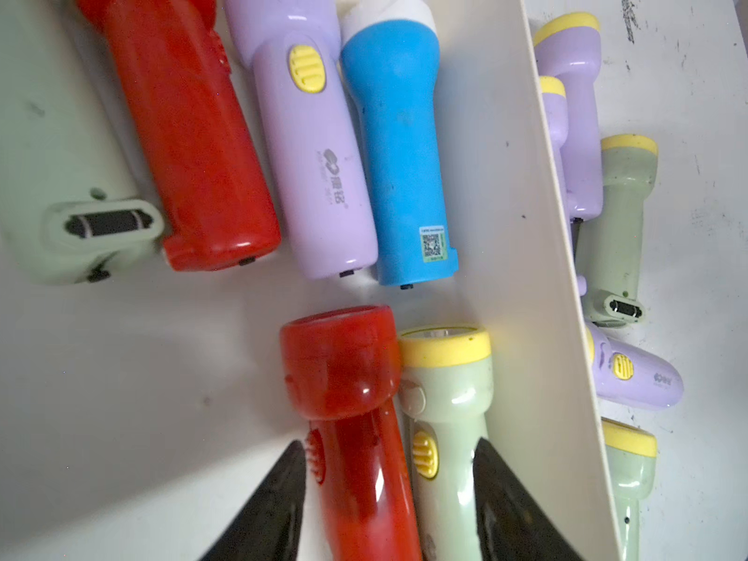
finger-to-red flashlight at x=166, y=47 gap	141 millimetres
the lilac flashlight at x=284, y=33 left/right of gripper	left
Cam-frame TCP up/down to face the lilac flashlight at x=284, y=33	up
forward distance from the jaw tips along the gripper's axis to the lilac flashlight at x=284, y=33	80 millimetres
